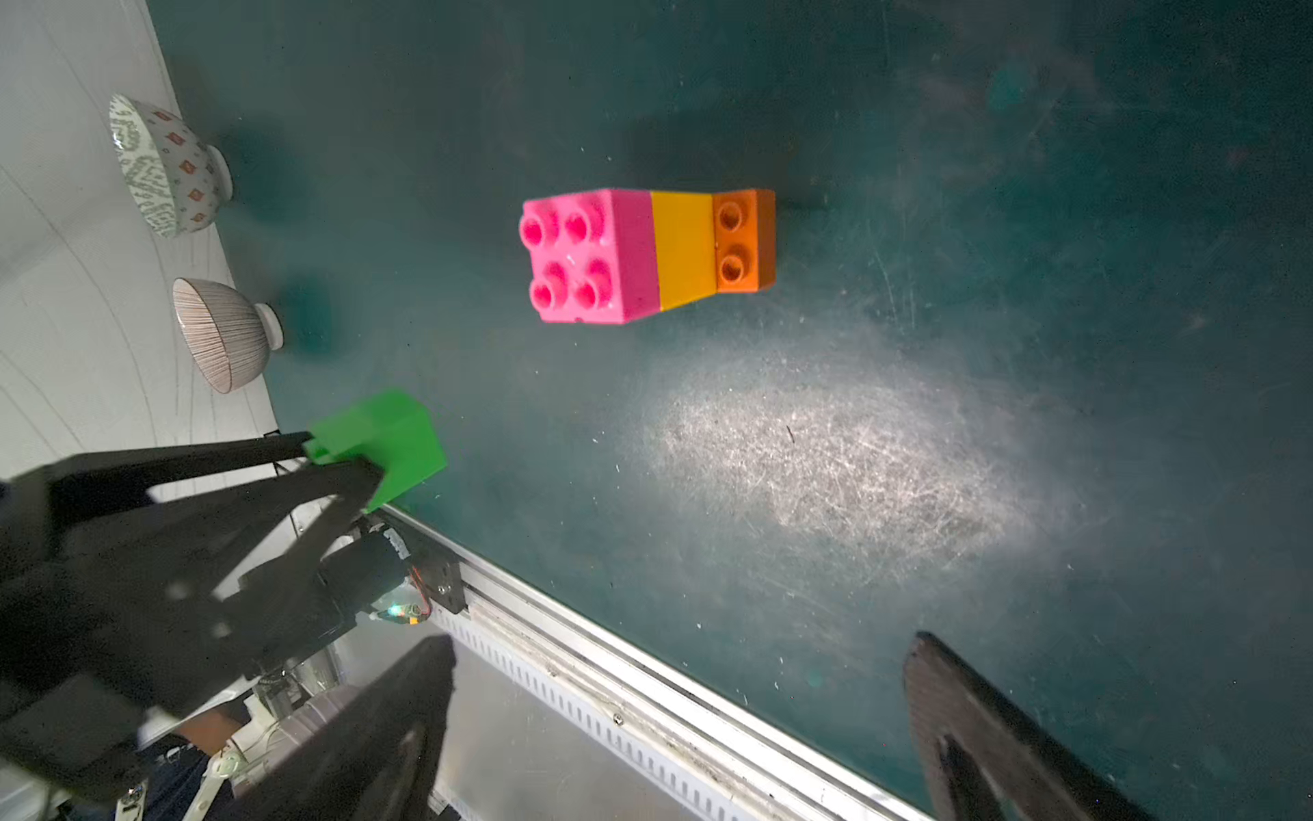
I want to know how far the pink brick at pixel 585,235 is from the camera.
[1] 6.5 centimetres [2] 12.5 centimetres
2
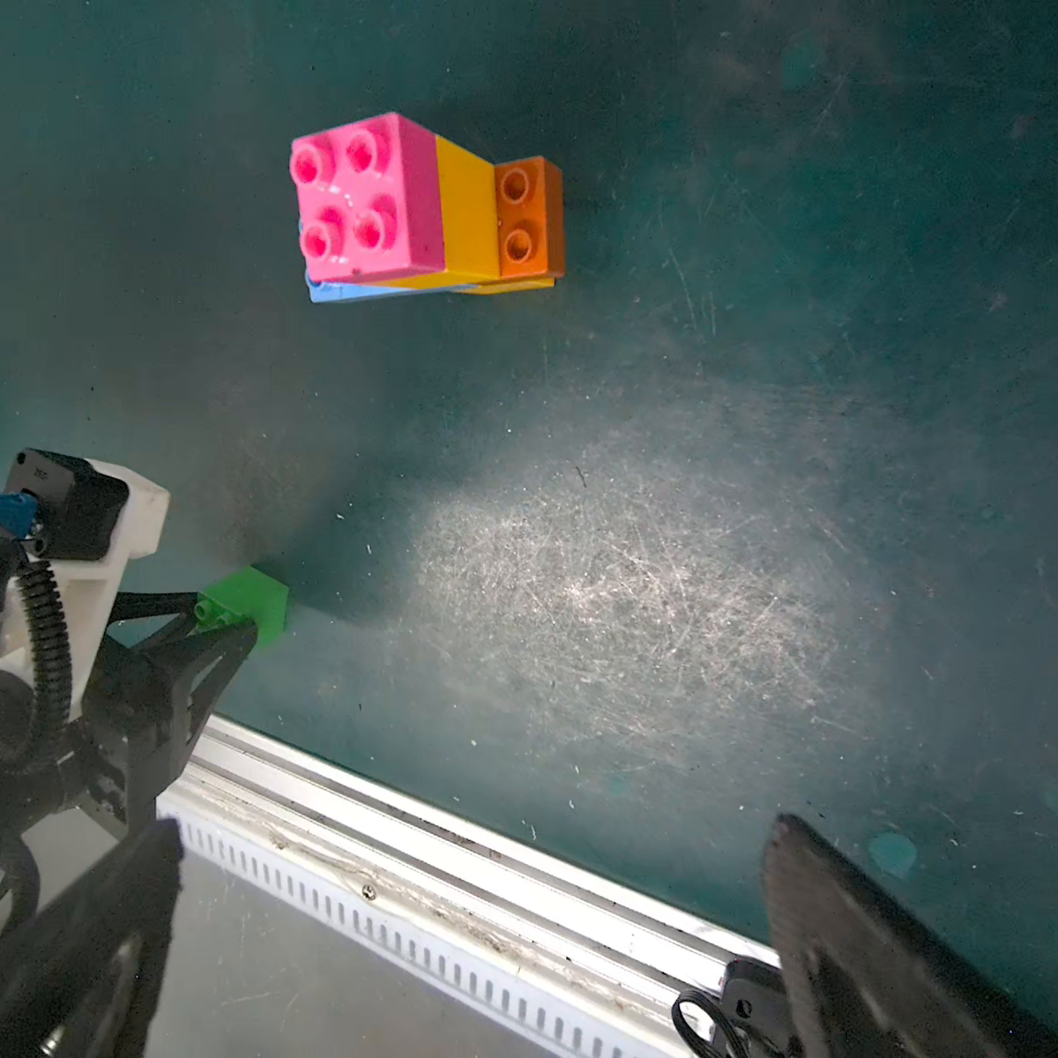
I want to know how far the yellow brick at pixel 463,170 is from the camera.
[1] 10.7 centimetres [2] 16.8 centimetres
2
